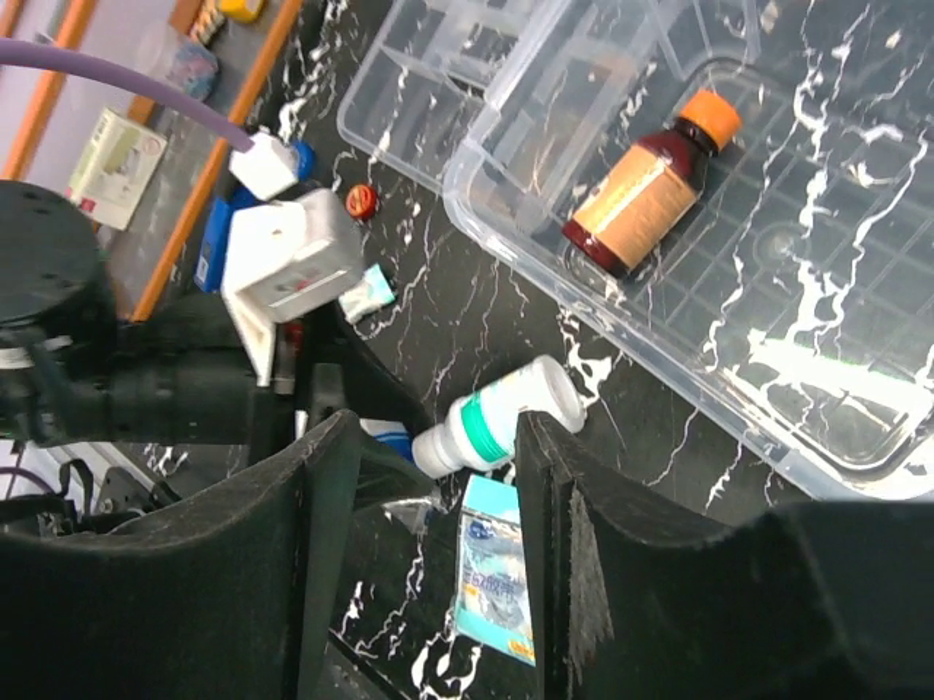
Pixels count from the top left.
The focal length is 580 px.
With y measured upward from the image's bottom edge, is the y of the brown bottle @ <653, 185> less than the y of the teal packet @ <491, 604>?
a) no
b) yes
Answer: a) no
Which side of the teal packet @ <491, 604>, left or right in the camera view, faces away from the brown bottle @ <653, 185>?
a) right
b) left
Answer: b) left
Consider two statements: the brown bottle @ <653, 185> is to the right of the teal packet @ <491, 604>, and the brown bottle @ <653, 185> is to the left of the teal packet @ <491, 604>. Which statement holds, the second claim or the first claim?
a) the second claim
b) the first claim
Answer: b) the first claim
